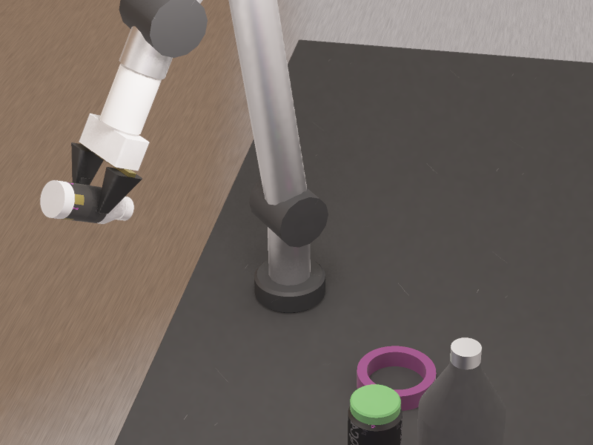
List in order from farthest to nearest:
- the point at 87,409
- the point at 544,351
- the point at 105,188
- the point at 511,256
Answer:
the point at 87,409
the point at 511,256
the point at 544,351
the point at 105,188

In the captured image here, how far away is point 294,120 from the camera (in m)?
1.809

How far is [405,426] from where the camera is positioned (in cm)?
174.7

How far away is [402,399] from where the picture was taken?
5.781 ft

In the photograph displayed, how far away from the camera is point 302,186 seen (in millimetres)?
1864

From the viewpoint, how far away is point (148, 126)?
3682 mm

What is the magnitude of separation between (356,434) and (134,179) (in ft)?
1.318

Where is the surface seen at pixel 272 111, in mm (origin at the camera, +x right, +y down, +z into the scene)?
(-30, -140, 1777)

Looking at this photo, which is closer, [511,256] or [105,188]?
[105,188]

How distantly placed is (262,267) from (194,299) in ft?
0.343

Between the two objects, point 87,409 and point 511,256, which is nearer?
point 511,256

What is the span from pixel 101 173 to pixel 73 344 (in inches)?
26.70

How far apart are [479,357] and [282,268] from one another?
588 millimetres

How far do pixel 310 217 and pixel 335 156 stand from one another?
1.419ft

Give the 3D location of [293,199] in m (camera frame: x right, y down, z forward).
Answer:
(-0.004, -0.031, 1.858)

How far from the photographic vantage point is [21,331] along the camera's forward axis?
2.959m

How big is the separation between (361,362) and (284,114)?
333mm

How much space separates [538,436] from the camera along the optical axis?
5.674 ft

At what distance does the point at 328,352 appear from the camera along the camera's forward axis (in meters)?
1.872

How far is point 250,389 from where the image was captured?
181.0 centimetres

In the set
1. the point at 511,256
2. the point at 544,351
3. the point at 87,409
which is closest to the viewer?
the point at 544,351

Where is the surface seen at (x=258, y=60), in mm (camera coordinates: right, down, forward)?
(-47, -199, 1731)
